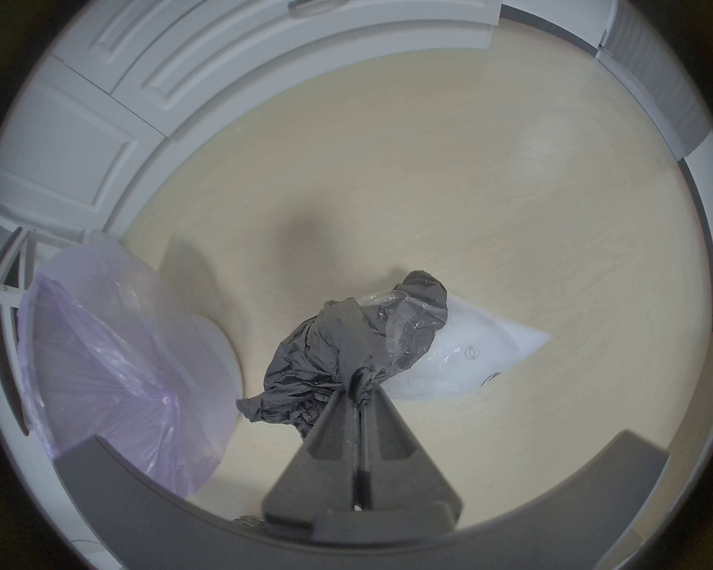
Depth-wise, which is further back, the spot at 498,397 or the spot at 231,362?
Farther: the spot at 231,362
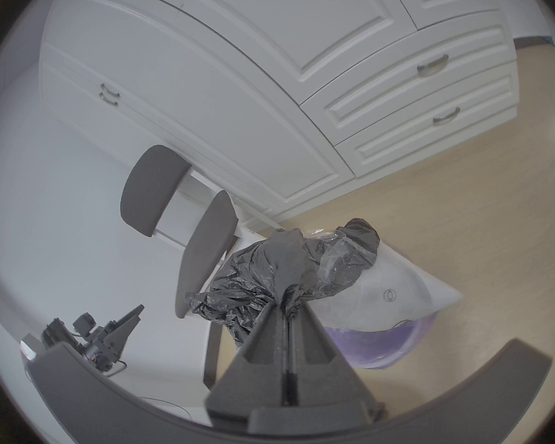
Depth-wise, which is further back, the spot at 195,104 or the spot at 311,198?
Farther: the spot at 311,198
